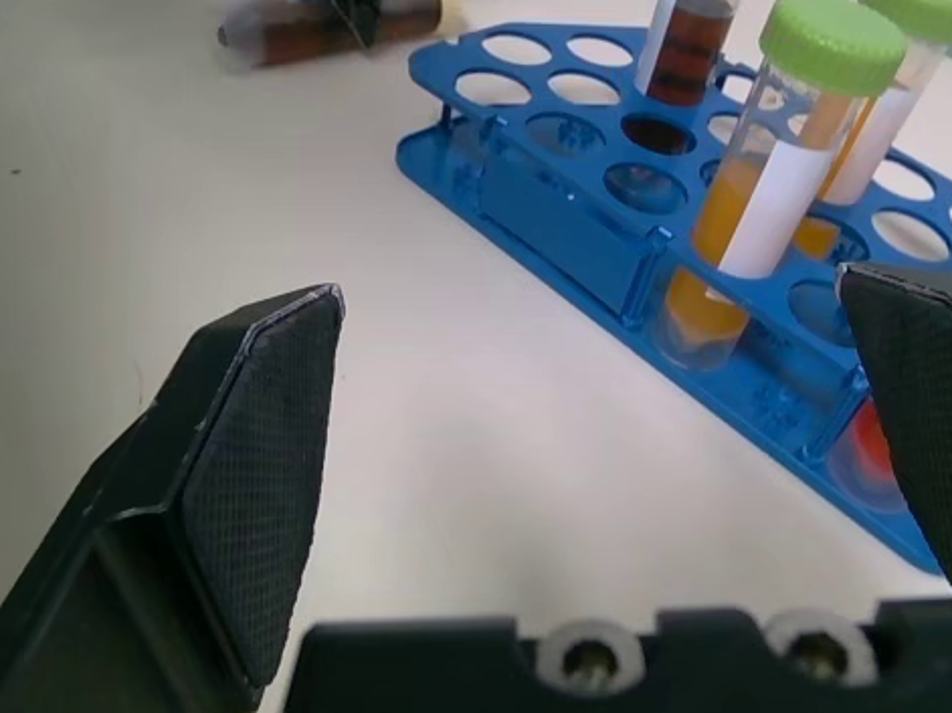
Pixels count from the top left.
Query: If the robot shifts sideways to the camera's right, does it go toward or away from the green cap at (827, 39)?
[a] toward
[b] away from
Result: a
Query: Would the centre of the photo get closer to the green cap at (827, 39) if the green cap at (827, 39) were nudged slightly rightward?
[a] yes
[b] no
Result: b
